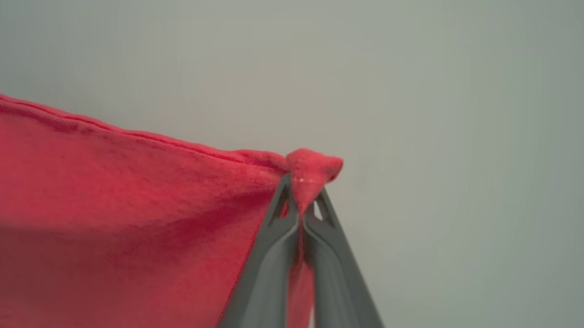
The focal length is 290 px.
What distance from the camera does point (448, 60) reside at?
28.4 cm

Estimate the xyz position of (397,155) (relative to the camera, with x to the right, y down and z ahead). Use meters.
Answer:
(0.116, -0.009, 0.320)

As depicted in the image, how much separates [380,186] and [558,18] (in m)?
0.227

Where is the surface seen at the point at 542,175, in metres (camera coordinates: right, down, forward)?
(0.246, 0.012, 0.282)

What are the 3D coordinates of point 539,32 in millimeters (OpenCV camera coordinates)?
(226, -120, 256)

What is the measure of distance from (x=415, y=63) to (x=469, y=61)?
0.050 metres

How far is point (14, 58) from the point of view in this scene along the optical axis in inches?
12.90

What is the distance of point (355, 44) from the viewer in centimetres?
30.4

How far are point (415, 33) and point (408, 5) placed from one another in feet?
0.089

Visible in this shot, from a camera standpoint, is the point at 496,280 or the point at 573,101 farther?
the point at 496,280

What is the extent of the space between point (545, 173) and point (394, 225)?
154 millimetres

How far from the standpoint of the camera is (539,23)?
0.836 feet

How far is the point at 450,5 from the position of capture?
0.270m

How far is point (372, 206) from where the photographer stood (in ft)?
1.119

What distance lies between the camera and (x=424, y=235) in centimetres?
32.9

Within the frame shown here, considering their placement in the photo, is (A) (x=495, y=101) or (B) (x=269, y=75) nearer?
(A) (x=495, y=101)

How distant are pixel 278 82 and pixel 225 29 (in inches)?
3.34

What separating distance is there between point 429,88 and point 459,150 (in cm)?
7.2

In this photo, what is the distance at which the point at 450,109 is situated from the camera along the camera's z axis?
0.295m

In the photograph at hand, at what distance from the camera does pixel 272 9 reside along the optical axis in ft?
1.025
